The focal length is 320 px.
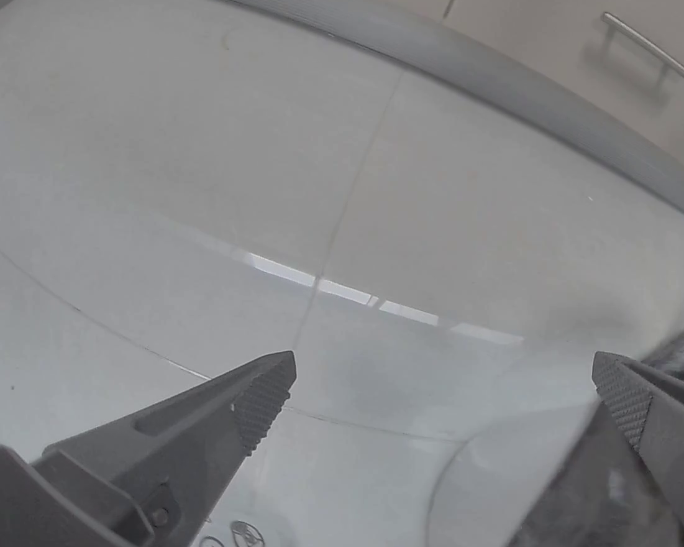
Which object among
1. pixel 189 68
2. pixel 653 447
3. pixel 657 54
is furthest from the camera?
pixel 189 68

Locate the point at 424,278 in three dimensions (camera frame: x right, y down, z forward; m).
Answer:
(0.076, 0.006, 0.297)

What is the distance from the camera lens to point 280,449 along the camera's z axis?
234 millimetres

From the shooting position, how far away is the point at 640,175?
0.407 meters

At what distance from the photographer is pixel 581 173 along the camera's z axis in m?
0.399

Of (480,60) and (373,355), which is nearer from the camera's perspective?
(373,355)

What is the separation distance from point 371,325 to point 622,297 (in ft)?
1.110

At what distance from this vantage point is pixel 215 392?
0.082m

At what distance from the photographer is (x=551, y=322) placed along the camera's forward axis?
297mm

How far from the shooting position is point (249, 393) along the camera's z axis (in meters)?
0.088

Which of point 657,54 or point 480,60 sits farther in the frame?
point 480,60

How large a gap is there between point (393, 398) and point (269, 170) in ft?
0.778

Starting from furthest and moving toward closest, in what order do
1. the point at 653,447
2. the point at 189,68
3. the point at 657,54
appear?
the point at 189,68 > the point at 657,54 > the point at 653,447

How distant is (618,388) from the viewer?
2.83 inches

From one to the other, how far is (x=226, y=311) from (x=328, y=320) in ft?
0.268

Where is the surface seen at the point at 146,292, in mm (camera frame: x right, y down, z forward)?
(-160, 21, 258)

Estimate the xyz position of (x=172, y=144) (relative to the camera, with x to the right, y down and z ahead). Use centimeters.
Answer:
(-18.0, -12.1, 30.7)

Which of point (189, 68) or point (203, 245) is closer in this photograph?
point (203, 245)

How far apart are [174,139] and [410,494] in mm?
383

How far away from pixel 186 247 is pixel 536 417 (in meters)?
0.343

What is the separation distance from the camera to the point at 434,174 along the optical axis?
34.5 cm

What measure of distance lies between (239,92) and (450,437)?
0.414 m

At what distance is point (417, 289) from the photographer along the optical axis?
0.959ft
